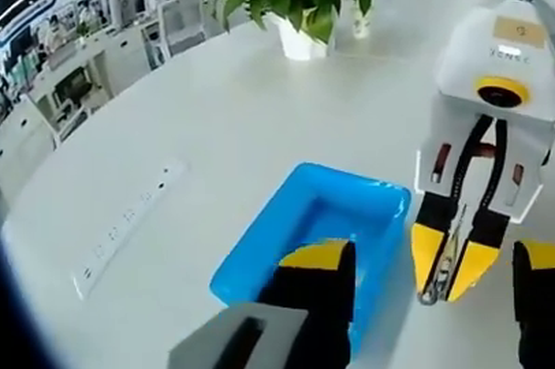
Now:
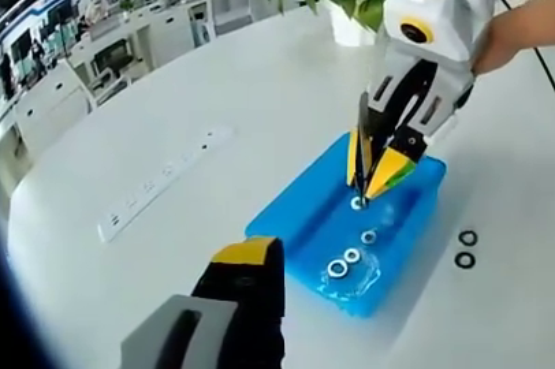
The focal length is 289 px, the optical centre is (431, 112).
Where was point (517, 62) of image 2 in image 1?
hidden
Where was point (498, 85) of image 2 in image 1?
hidden
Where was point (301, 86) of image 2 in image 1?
[253, 109]
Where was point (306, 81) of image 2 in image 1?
[258, 102]
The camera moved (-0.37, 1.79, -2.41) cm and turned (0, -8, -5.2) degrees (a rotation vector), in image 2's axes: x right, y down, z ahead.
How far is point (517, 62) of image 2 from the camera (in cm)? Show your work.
Same point in image 1: hidden, so can't triangulate
Depth ≈ 66.0 cm
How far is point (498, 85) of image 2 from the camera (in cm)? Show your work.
Same point in image 1: hidden, so can't triangulate
Depth ≈ 54.9 cm
